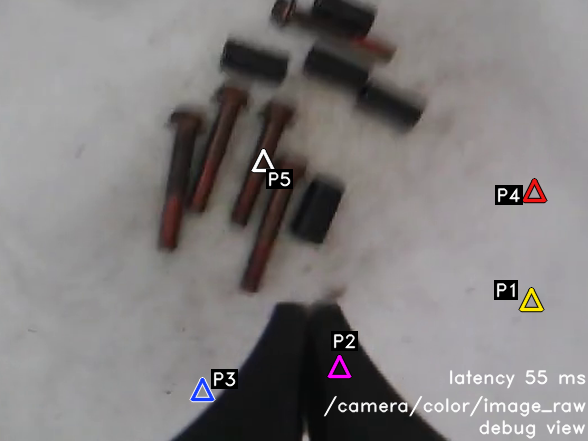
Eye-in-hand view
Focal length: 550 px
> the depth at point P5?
262 mm
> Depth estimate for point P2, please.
90 mm
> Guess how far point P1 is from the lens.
299 mm
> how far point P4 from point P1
60 mm
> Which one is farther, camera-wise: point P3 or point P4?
point P4
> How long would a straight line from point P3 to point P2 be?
180 mm
